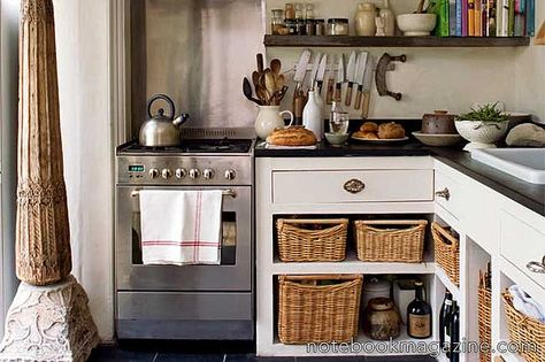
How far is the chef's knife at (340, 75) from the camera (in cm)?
376.4
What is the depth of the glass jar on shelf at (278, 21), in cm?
368.2
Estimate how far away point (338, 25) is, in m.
3.643
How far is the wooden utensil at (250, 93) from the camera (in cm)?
378.9
